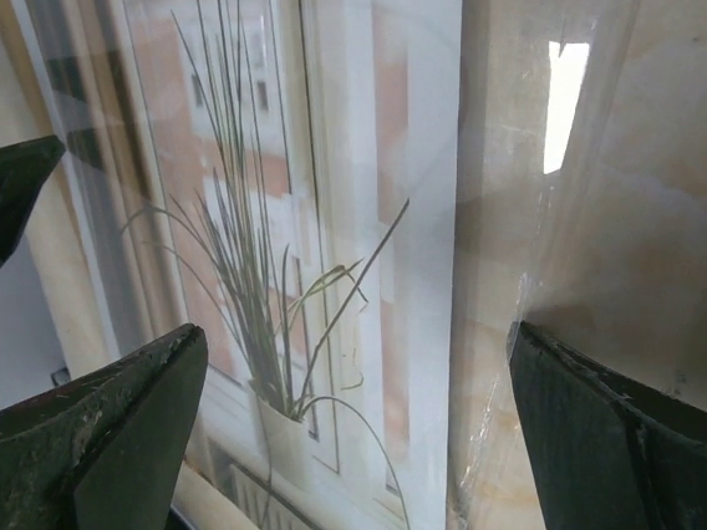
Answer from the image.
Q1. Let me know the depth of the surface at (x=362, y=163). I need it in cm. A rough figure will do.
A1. The camera is 17 centimeters from the surface at (x=362, y=163).

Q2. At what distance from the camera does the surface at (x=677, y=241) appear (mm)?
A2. 112 millimeters, roughly.

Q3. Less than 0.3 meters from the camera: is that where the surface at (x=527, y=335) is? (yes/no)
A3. Yes.

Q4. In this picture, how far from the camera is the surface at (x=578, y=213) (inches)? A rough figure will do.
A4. Its depth is about 5 inches.

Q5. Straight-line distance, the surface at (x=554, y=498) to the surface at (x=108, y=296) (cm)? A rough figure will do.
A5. It comes to 34 centimeters.

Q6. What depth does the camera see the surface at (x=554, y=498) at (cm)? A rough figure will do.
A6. It's about 11 centimeters away.

